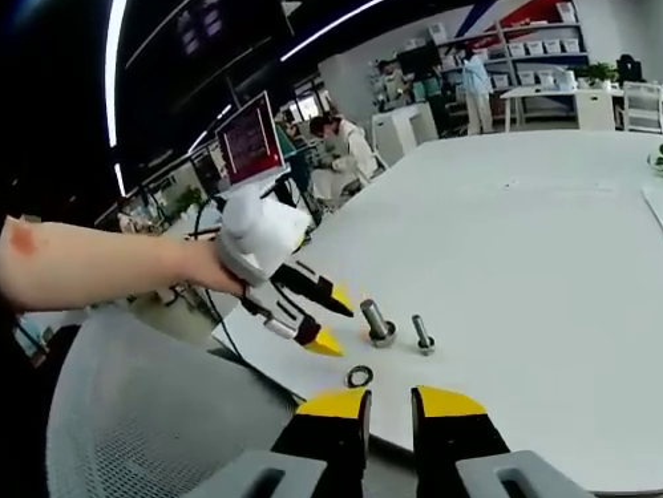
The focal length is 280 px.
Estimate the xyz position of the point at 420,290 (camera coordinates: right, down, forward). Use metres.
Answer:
(0.133, 0.062, 0.402)

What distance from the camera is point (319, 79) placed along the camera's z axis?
532.3 cm

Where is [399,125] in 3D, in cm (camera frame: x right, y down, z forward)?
(85.5, -168.2, 344.8)

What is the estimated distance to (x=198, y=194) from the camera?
3121 mm

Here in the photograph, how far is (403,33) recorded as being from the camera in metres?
4.38

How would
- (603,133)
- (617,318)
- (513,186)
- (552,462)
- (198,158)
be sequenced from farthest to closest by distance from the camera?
(198,158) → (603,133) → (513,186) → (617,318) → (552,462)

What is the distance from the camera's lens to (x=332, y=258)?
610 millimetres

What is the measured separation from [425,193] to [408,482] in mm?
663

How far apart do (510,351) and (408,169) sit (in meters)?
0.81

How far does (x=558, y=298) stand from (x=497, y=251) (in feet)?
0.47

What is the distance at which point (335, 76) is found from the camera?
5.24 metres

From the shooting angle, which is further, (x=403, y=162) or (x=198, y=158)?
(x=198, y=158)

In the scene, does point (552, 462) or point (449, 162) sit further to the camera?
point (449, 162)

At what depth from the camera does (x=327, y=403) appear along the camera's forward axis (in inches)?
3.64

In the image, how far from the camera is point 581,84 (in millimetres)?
1724

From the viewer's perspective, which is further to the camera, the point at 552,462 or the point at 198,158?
the point at 198,158

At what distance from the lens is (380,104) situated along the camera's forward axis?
4.91 metres

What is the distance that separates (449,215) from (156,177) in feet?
19.36

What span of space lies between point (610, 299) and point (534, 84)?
5.29 meters

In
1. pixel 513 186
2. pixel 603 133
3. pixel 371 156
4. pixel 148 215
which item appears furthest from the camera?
pixel 148 215

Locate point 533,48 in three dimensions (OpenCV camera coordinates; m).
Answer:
(3.191, -3.590, 2.914)

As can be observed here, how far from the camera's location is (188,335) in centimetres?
231.9

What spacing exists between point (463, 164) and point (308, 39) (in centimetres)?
485.1
